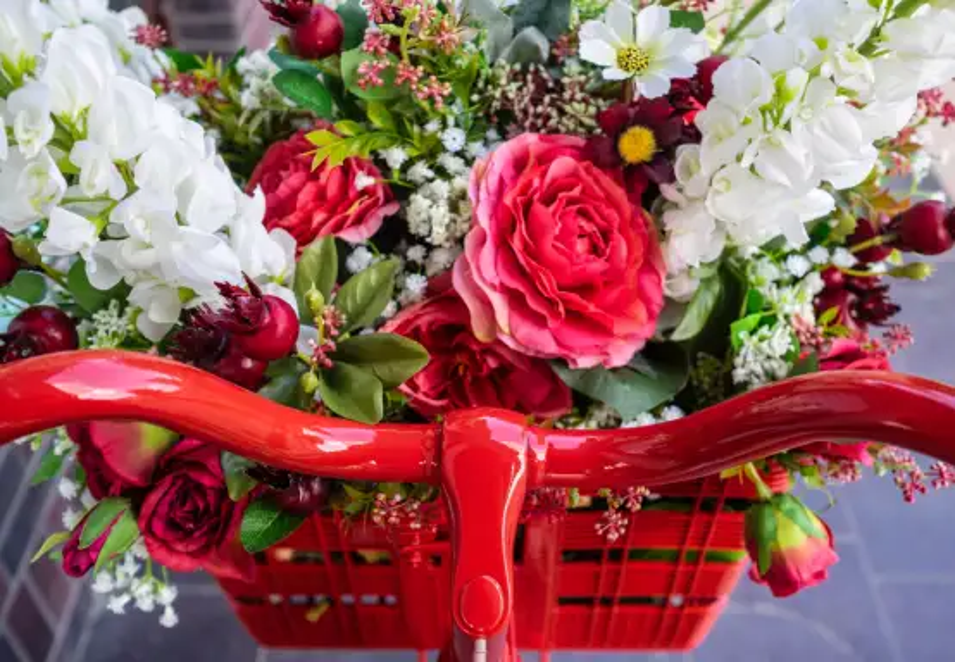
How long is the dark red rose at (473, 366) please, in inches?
3.8
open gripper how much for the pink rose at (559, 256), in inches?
3.6
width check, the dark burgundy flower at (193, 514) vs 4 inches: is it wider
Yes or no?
No.
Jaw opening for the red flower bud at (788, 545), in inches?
1.7
